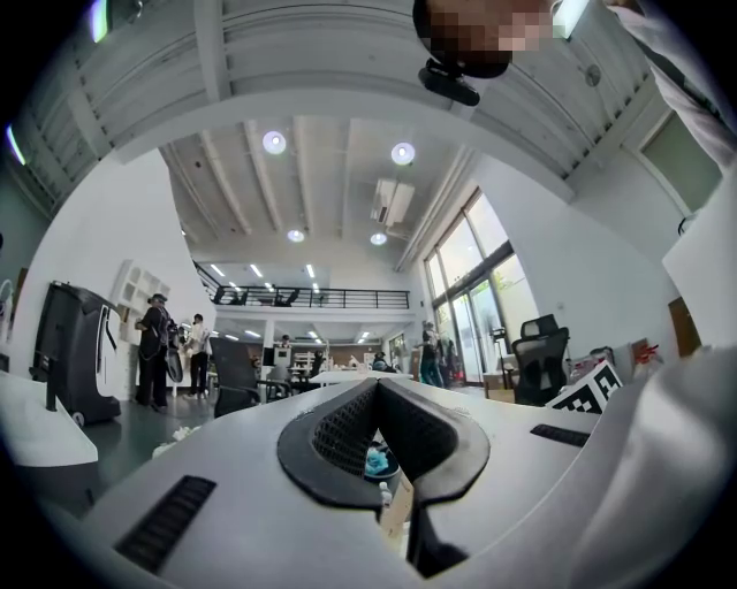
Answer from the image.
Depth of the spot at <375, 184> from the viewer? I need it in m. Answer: 4.83 m
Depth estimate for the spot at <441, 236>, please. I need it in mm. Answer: 5001 mm
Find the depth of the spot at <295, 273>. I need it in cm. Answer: 693 cm
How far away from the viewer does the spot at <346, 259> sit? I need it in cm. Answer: 678 cm
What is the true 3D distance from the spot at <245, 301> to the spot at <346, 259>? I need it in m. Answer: 4.37 m
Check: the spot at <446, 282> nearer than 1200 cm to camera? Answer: yes
